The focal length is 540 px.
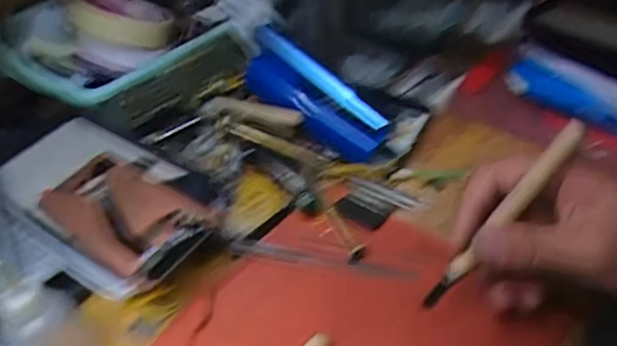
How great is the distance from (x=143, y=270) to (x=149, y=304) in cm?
4.3

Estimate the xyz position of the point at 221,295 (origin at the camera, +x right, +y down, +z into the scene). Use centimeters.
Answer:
(-5.8, 8.2, 35.6)

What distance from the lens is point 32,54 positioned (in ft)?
1.525

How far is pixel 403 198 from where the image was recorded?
15.89 inches

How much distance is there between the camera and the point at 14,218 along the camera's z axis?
360 mm

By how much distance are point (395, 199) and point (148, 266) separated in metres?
0.183

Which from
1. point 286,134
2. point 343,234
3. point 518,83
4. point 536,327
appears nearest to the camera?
point 536,327

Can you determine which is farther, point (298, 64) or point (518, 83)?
point (518, 83)

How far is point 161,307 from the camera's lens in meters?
0.353

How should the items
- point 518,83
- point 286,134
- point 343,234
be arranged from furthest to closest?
point 518,83 → point 286,134 → point 343,234

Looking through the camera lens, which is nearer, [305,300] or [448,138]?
[305,300]

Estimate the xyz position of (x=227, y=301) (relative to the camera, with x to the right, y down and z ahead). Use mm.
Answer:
(-53, 85, 352)

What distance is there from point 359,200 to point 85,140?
219 mm

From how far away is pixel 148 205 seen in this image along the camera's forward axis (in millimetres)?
356

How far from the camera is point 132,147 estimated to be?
41.6 cm

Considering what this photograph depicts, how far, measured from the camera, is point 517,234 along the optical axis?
27.7 centimetres

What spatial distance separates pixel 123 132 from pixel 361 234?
7.99 inches

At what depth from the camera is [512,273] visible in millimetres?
288

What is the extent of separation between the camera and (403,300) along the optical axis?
345 millimetres

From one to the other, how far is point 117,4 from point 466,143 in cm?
31.3

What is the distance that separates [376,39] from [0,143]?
0.405 metres

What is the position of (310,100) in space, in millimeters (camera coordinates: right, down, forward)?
(1, -56, 417)

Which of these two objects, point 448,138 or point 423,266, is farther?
point 448,138
